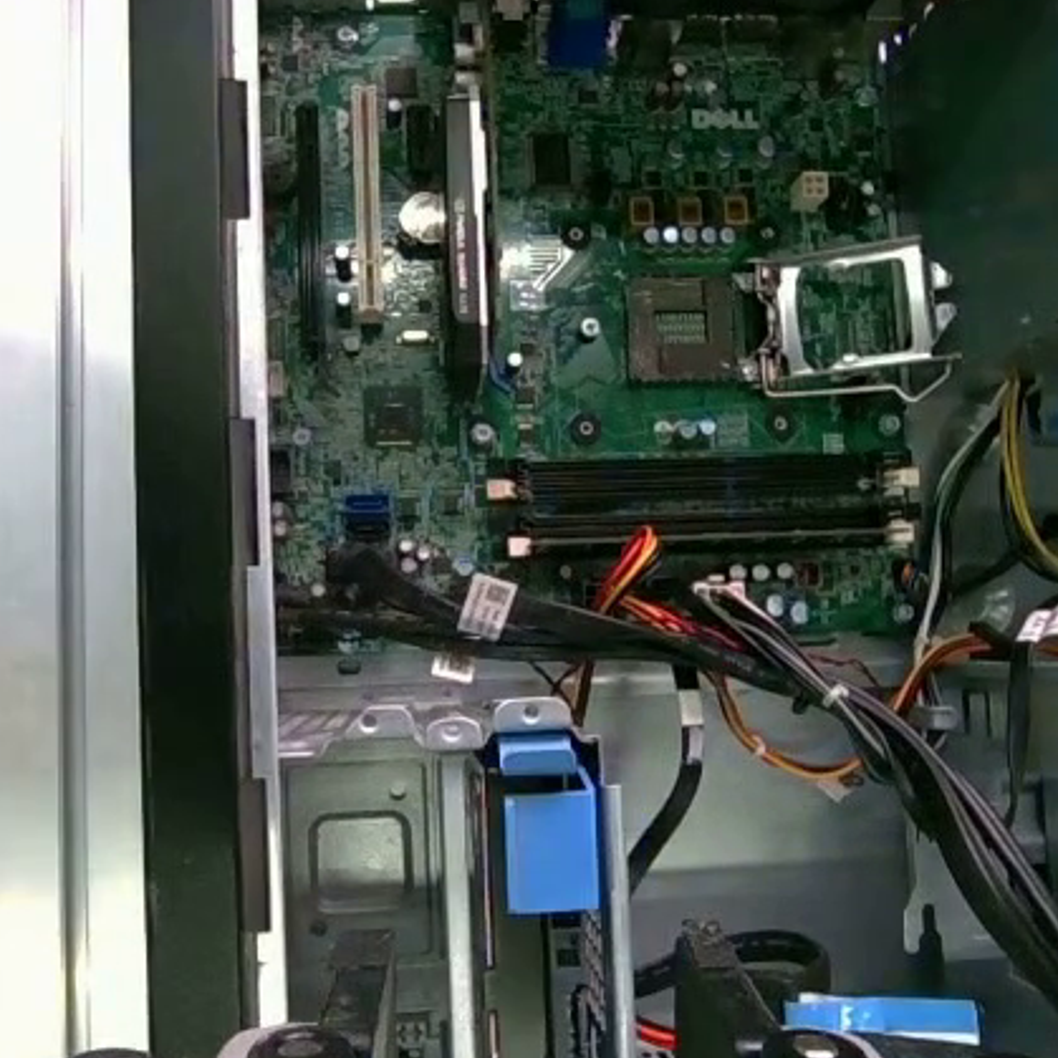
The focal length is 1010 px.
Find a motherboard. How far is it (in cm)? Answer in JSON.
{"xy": [516, 243], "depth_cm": 37.7}
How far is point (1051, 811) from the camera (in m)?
0.305
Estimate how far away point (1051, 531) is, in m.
0.393
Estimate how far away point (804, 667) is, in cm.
31.1
